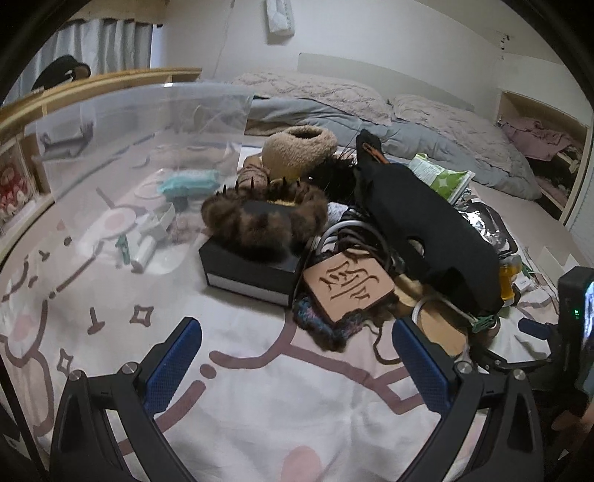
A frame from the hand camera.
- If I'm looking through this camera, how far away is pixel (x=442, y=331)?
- 7.3 inches.
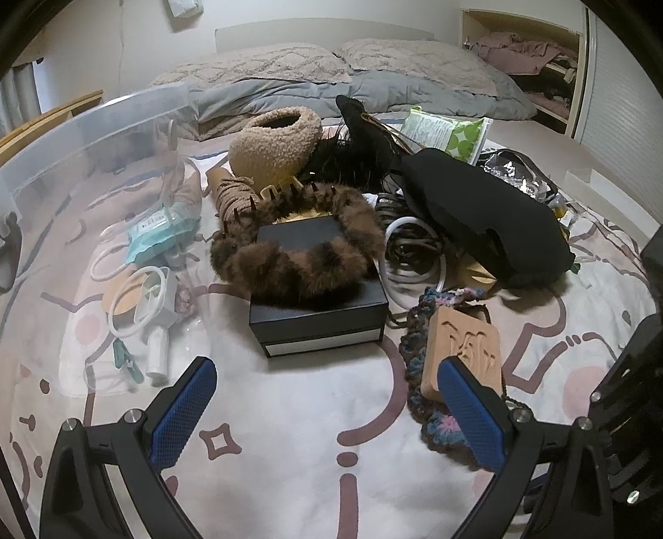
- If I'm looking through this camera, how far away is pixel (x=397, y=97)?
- 29.4 inches.
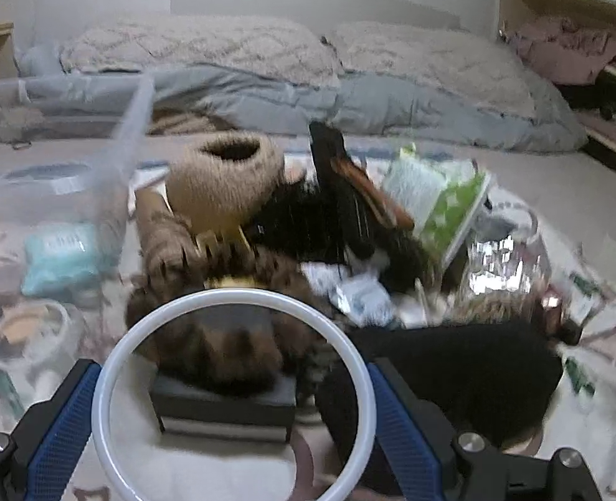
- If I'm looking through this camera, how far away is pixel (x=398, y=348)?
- 9.6 inches.
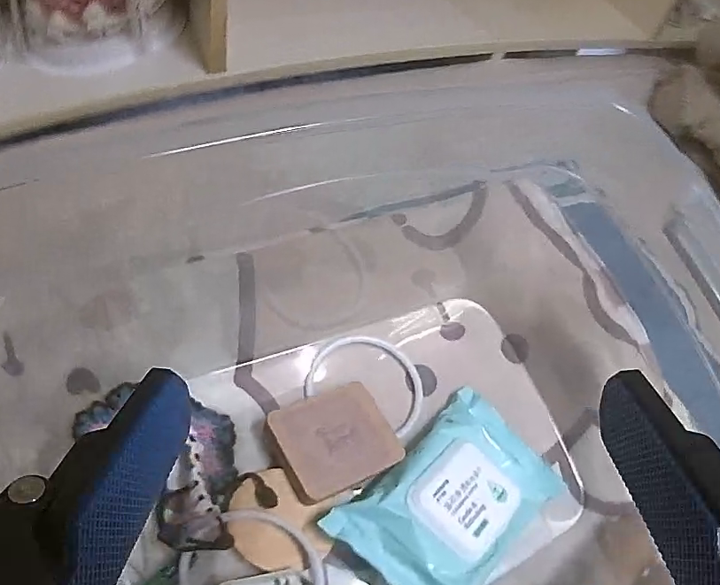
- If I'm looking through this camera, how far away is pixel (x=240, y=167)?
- 17.8 inches.
